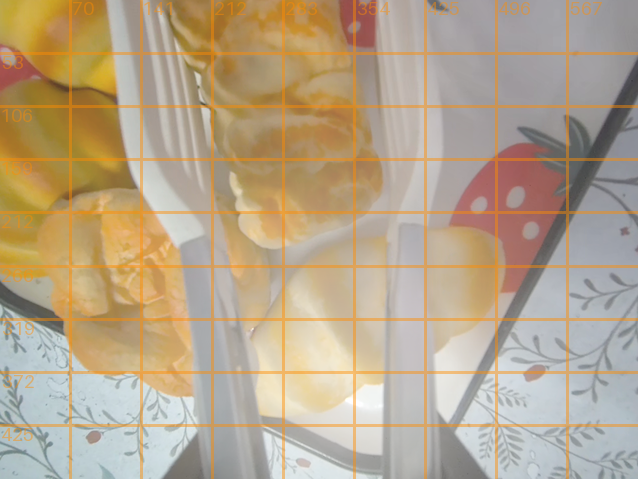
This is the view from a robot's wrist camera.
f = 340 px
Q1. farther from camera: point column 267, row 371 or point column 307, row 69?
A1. Point column 267, row 371

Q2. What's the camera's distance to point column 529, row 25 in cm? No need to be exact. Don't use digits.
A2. Fourteen centimetres

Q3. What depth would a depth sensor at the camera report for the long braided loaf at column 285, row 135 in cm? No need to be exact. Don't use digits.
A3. Eleven centimetres

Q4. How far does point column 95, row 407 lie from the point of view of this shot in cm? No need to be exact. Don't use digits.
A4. Twenty centimetres

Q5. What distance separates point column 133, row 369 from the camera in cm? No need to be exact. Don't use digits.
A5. Thirteen centimetres

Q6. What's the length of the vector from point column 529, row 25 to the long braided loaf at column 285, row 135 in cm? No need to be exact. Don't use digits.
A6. Eleven centimetres

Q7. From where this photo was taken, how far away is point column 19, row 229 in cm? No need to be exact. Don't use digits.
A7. Thirteen centimetres

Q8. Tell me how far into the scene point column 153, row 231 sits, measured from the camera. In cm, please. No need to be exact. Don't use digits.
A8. Twelve centimetres

